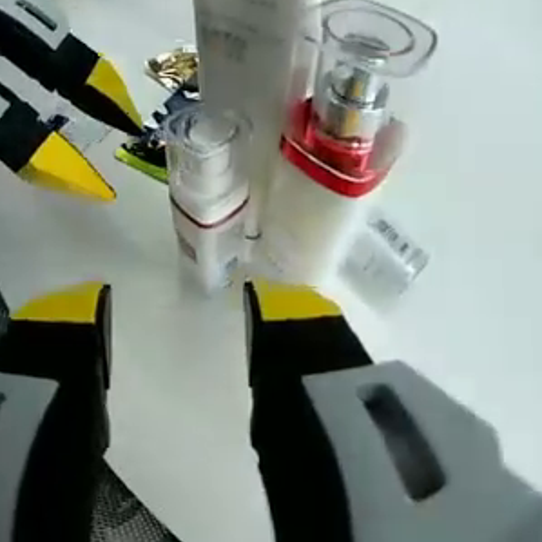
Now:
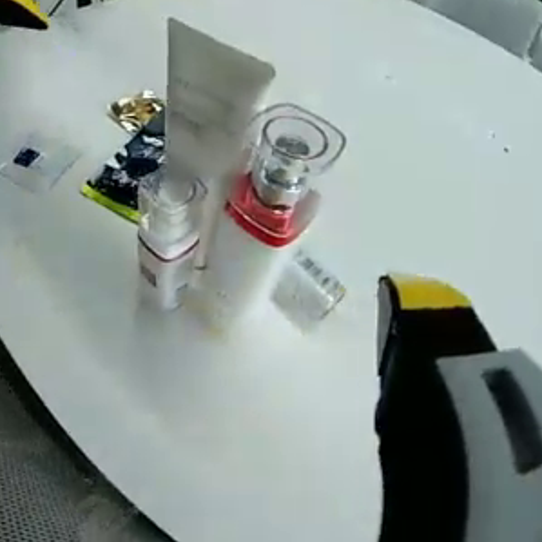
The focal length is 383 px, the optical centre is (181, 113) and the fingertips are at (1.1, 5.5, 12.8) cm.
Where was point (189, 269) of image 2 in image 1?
[238, 237]
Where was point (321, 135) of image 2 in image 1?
[404, 30]
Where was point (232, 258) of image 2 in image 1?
[293, 217]
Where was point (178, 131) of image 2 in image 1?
[212, 56]
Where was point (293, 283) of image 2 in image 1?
[365, 251]
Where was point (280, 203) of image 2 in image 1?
[353, 135]
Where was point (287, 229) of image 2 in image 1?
[365, 170]
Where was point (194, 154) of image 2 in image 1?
[233, 81]
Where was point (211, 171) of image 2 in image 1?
[256, 100]
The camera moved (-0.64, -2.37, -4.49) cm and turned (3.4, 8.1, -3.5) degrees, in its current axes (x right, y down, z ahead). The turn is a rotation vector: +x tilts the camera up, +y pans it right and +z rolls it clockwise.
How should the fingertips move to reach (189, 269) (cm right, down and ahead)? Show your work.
In image 1: (238, 237)
Lens distortion: small
Without the rotation = (238, 237) rotated by (-3.4, -8.1, 3.5) degrees = (176, 263)
Shift in x = 176 − 189 = -13 px
Pixels from centre = 176 − 181 = -5 px
Depth = (focal length × move right − pixels from centre × move ahead) ÷ shift = (383 × (-0.64) − (-5) × (-4.49)) ÷ (-13) = (-245.12 − 22.45) ÷ (-13) = -267.57 ÷ (-13) = 20.6 cm
Right of the camera ≈ 0.4 cm
Down from the camera ≈ 8.9 cm
From the fingertips = (right, down, depth) − fingertips = (0.4, 8.9, 20.6) − (1.1, 5.5, 12.8) = (-0.7, 3.4, 7.8) cm
If I closed now, would that point be between the fingertips? no
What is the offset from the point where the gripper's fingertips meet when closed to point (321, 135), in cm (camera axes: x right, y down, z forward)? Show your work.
In image 1: (404, 30)
Lens distortion: too large to triangulate
Depth ≈ 15.2 cm
Right of the camera ≈ 5.8 cm
Down from the camera ≈ 0.9 cm
From the fingertips = (right, down, depth) − fingertips = (5.8, 0.9, 15.2) − (1.1, 5.5, 12.8) = (4.7, -4.6, 2.4) cm
If I closed now, would that point be between the fingertips? no
